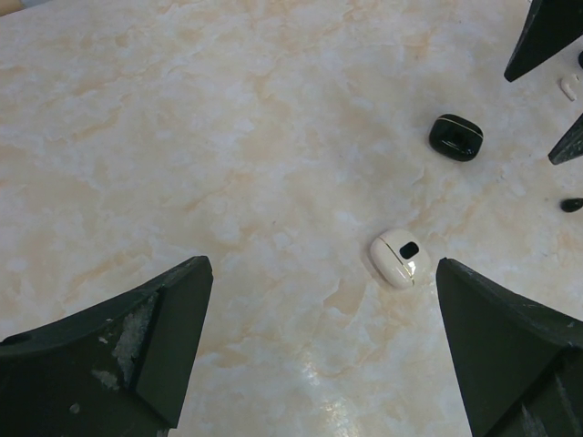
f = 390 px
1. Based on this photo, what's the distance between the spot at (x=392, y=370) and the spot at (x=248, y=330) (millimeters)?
~129 mm.
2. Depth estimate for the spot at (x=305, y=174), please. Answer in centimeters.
~39.7 cm.
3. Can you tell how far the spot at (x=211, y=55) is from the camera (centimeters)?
~44.7 cm.
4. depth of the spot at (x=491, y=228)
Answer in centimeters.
~37.9 cm.
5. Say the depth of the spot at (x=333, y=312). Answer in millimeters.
~350 mm.
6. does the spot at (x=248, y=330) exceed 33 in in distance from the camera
No.
